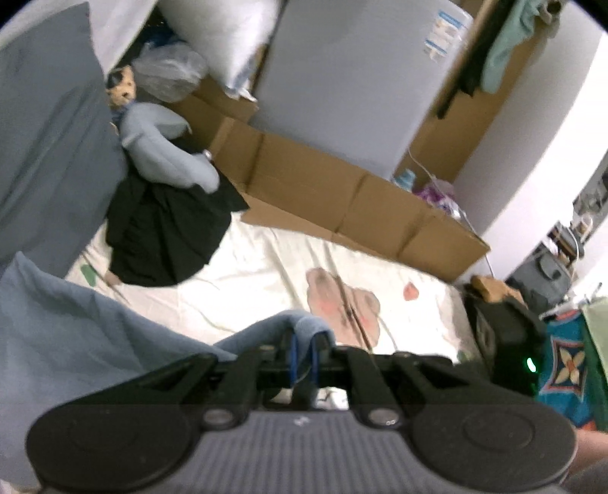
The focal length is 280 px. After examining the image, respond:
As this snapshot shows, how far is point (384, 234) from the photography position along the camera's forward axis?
2.886 ft

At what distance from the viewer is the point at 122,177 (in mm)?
502

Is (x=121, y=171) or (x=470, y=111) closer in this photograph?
(x=121, y=171)

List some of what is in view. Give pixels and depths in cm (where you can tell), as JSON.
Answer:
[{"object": "dark grey pillow", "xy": [46, 152]}, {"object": "light blue garment", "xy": [76, 334]}, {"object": "cream bear-print sheet", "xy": [266, 266], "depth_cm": 68.0}, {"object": "grey-blue plush toy", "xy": [163, 152], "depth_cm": 50.2}, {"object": "black garment", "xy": [163, 236], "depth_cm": 52.2}]

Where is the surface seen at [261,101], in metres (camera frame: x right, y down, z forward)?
(-0.121, -0.407, 0.657)

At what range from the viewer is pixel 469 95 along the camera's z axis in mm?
715

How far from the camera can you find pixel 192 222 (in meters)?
0.56

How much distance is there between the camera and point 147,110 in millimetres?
504

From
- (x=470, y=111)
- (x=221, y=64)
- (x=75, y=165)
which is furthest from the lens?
(x=470, y=111)

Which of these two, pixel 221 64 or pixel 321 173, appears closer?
pixel 221 64

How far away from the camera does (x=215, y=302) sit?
0.55 metres

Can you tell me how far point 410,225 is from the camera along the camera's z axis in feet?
2.77

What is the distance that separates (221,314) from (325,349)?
0.48 meters

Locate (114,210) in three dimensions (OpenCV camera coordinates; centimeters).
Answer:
(-40.6, -9.6, 48.6)

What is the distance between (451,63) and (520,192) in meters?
0.41

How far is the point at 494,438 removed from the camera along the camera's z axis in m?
0.04

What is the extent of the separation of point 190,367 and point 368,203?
0.80 m

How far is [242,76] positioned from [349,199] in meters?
0.46
